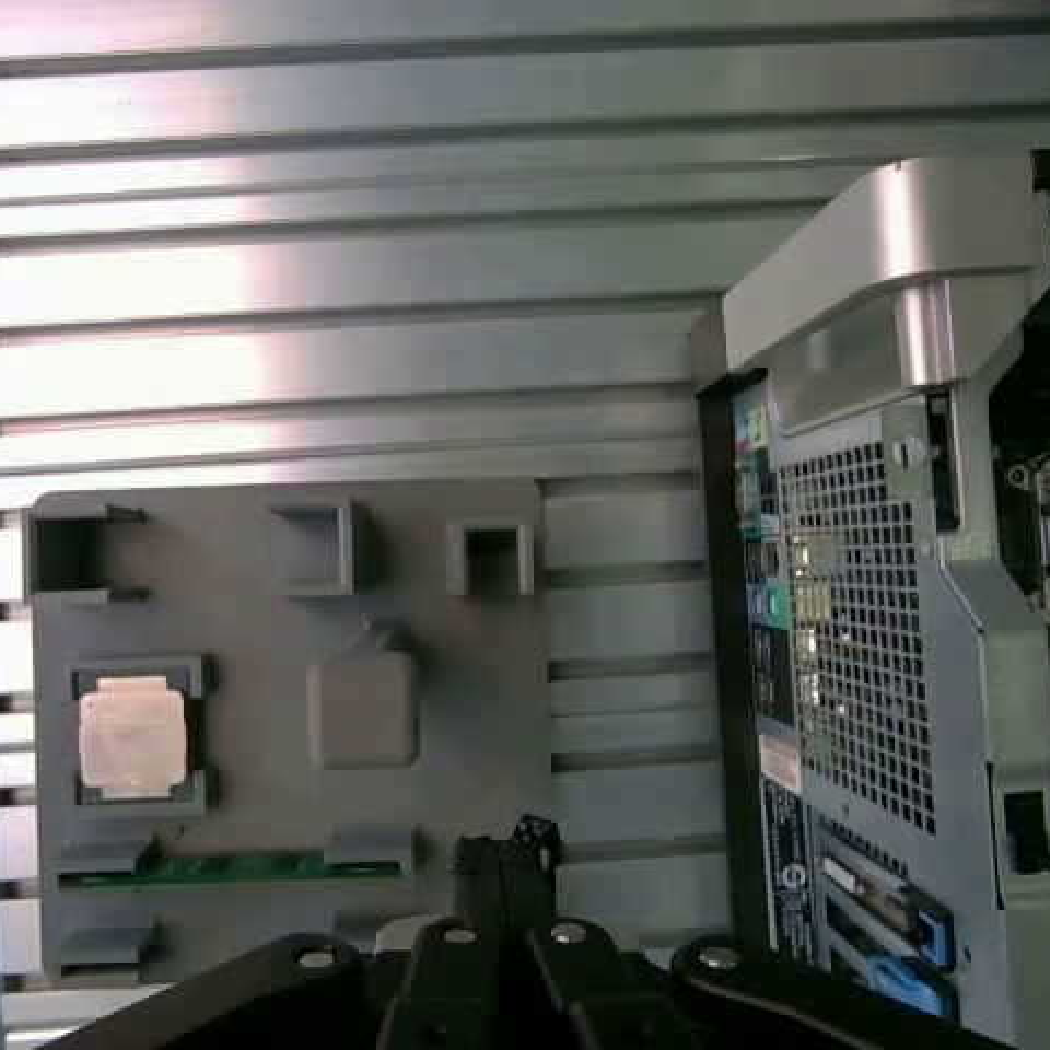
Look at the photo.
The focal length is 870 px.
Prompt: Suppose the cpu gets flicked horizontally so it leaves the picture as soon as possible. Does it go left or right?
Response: left

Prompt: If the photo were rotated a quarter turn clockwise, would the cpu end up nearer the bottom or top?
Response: top

